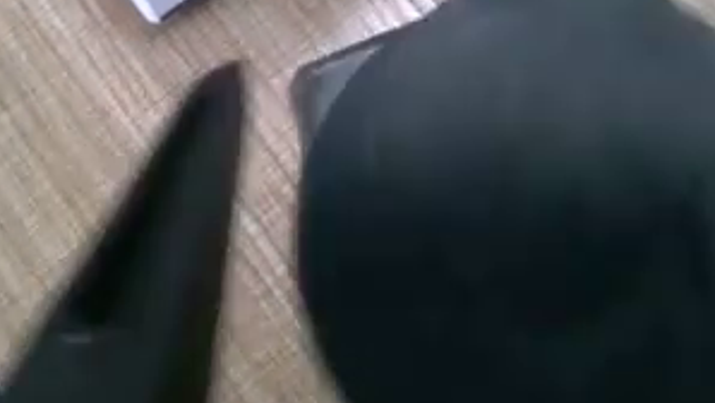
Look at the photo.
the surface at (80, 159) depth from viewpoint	19.4 cm
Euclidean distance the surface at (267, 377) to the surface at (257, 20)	8.6 cm
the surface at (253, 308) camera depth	18.2 cm
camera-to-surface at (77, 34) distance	20.0 cm
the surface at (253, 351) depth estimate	18.0 cm
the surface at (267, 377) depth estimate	17.8 cm
